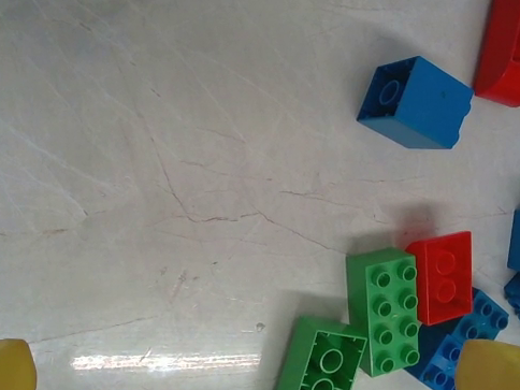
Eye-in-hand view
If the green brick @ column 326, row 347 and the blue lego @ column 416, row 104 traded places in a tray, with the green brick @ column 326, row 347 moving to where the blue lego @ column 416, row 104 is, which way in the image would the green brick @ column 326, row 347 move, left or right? right
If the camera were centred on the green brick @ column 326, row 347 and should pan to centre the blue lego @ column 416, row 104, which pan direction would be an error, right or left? left
